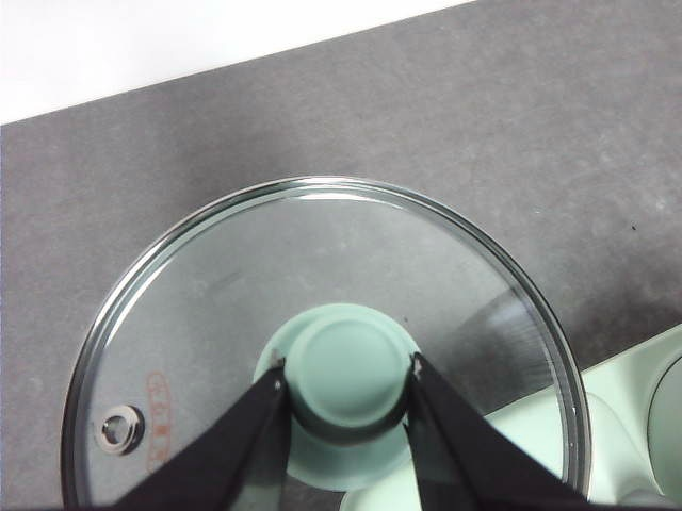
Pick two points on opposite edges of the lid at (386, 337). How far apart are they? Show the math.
True size ≈ 14.8 cm
Endpoints: (80, 358), (558, 326)
Size in the image = √((558 − 80)² + (358 − 326)²) = 479 px
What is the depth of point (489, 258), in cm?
17.1
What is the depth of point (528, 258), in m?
0.41
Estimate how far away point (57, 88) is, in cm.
41.0
